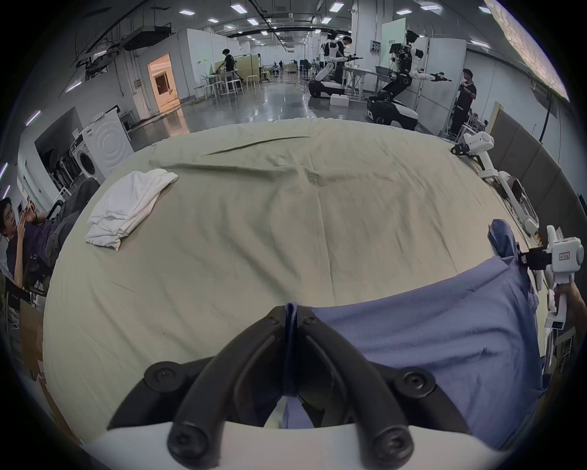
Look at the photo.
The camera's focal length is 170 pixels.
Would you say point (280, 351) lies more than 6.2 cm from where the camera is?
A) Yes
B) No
A

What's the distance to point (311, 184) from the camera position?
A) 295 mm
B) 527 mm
A

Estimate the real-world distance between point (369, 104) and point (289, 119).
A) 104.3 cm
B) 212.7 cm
B

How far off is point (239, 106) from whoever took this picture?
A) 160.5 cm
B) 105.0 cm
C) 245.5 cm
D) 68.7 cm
C

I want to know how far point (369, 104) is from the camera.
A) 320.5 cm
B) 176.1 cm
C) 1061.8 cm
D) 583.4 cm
B

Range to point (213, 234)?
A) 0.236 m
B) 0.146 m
A

